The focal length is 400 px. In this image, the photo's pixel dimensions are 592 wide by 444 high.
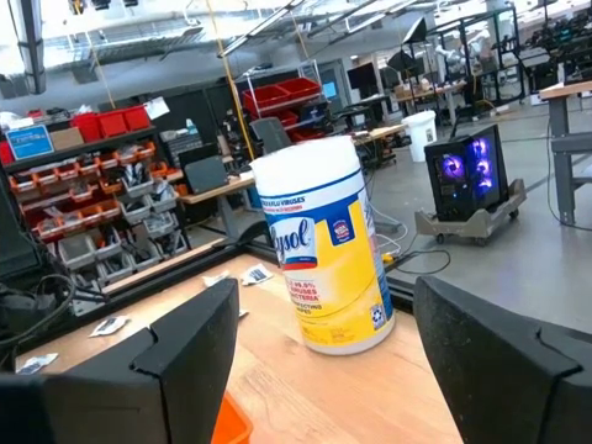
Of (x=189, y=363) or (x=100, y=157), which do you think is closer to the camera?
(x=189, y=363)

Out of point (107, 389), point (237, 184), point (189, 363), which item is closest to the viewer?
point (107, 389)

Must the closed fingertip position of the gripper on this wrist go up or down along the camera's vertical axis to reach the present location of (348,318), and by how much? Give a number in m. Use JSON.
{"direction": "down", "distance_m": 0.079}

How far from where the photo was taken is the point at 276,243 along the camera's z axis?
41.0 cm

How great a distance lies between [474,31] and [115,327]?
5.432 meters

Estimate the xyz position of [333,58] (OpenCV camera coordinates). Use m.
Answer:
(0.495, -2.160, 5.298)

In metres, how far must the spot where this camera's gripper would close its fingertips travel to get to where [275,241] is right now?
0.298

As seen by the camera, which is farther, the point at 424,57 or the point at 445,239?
the point at 424,57

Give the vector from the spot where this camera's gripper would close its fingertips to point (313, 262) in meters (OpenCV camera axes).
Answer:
(0.009, 0.020, 0.277)

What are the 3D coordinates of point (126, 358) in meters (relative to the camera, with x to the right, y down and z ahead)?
(-0.027, 0.021, 0.062)

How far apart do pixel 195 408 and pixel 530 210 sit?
9.880 feet

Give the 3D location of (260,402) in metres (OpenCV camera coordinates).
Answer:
(-0.034, 0.176, 0.388)

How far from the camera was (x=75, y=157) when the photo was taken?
231.7 centimetres

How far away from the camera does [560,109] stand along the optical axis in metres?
1.951

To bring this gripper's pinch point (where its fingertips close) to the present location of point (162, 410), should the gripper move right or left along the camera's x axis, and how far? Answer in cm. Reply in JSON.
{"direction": "left", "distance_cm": 2.7}

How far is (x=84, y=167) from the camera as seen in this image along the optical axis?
2.340 meters

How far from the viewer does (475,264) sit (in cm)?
219.4

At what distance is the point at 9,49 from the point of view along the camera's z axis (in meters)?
4.195

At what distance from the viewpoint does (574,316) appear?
158.6 centimetres

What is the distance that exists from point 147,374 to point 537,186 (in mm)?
3438

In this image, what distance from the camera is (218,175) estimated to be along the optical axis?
233.5cm

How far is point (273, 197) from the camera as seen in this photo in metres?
0.374

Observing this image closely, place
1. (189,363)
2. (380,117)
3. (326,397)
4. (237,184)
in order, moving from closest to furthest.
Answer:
(189,363) < (326,397) < (237,184) < (380,117)

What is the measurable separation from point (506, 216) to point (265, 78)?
329.4cm

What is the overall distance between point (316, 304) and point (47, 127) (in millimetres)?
2382

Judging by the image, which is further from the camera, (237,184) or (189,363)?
(237,184)

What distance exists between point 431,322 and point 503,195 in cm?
278.7
